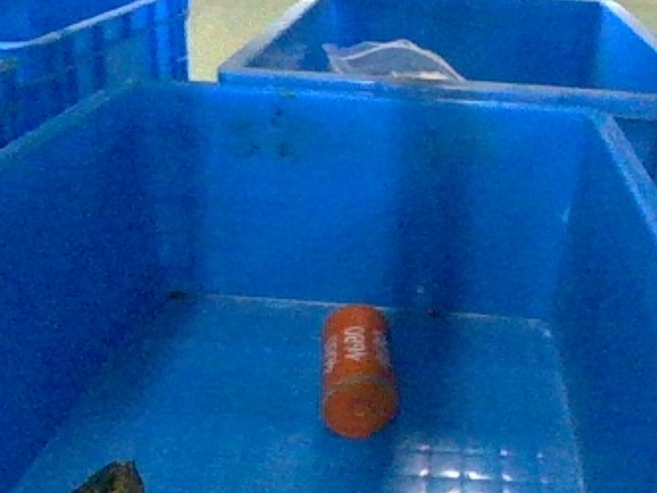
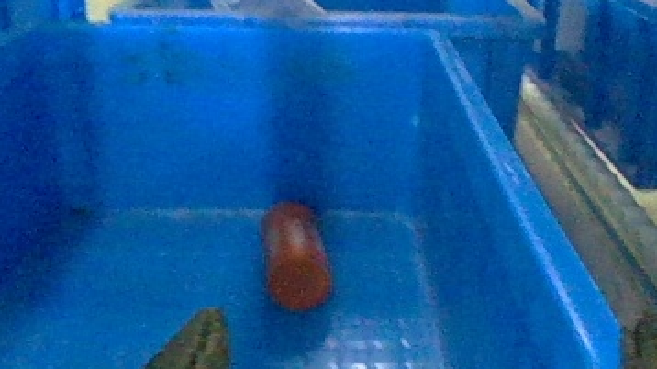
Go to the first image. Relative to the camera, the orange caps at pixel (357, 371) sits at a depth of 45.7 centimeters.
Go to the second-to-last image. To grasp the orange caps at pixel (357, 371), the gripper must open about 4.2 centimeters.
